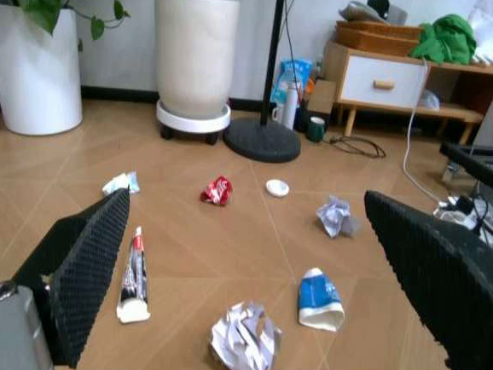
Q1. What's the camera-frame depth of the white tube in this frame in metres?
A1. It's about 0.682 m away.

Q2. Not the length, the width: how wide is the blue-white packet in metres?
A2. Maybe 0.104 m.

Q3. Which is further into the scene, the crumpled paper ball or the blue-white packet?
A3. The more distant is the blue-white packet.

